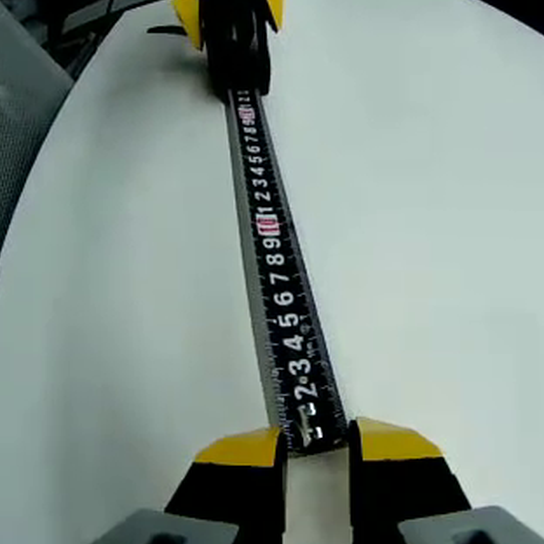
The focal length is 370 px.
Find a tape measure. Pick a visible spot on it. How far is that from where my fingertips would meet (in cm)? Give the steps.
Where the fingertips would meet: pixel (318, 422), depth ≈ 12.5 cm
Tape measure: pixel (302, 394), depth ≈ 12.4 cm
Forward = object depth − fingertip depth = 12.4 − 12.5 = -0.1 cm
Right of the fingertips ≈ -0.6 cm
Down from the fingertips ≈ -1.2 cm
Total distance = √(forward² + right² + down²) = √((-0.1)² + (-0.6)² + (-1.2)²) = 1.3 cm
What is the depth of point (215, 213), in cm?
19.3
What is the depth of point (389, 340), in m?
0.150
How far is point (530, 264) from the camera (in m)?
0.169
